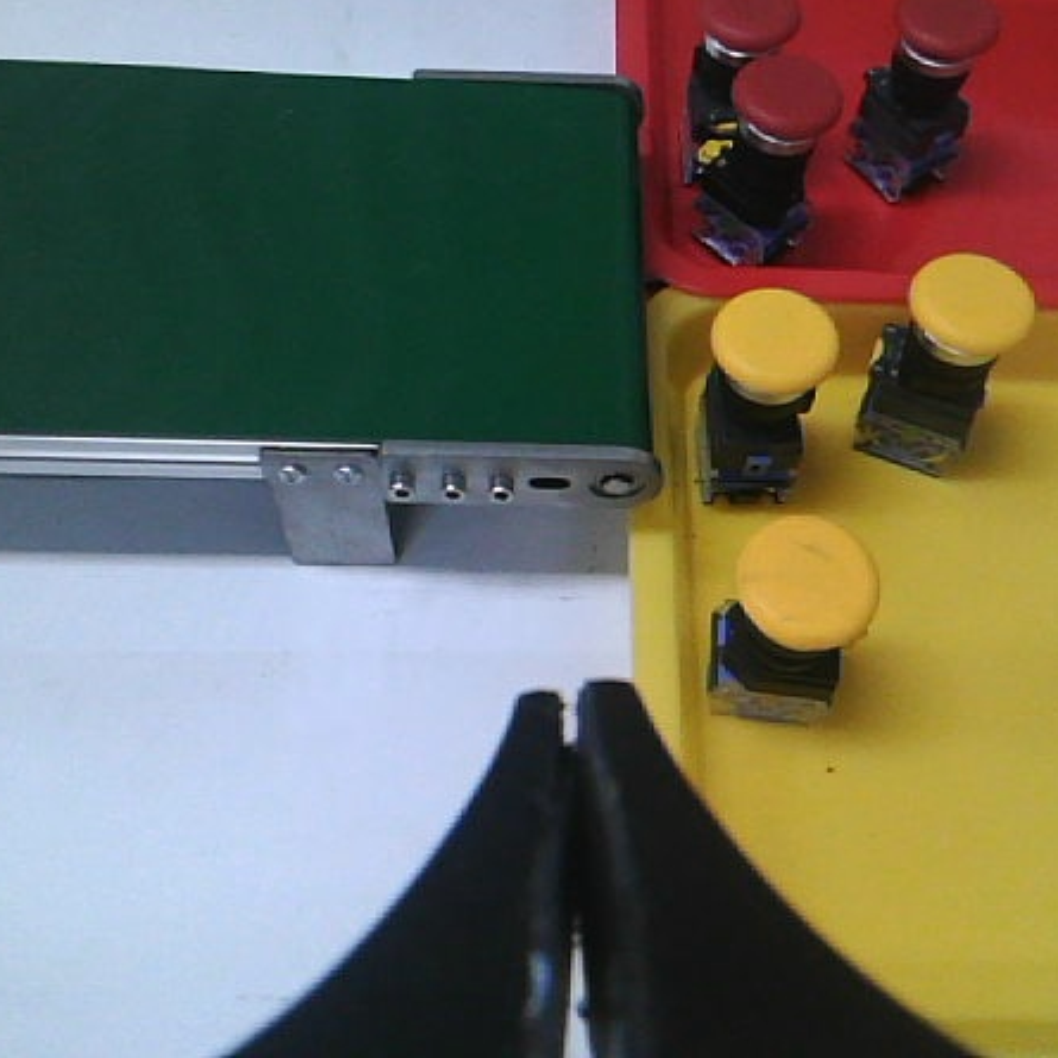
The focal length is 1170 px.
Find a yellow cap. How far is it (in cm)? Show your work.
Pixel: (807, 581)
Edge pixels: (738, 583), (878, 583)
Size in pixels = 878 - 738 = 140 px
Actual size ≈ 3.6 cm
Distance = focal length · actual size / size in pixels = 1170 · 3.6 / 140 = 30.1 cm
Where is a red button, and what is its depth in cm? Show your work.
Pixel: (750, 10)
Edge pixels: (700, 14), (800, 14)
Size in pixels = 800 - 700 = 100 px
Actual size ≈ 3.5 cm
Distance = focal length · actual size / size in pixels = 1170 · 3.5 / 100 = 41.0 cm
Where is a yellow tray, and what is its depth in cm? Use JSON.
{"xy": [1056, 819], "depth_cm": 34.7}
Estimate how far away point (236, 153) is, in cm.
38.0
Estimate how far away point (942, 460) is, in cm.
39.9
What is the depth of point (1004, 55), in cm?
52.7
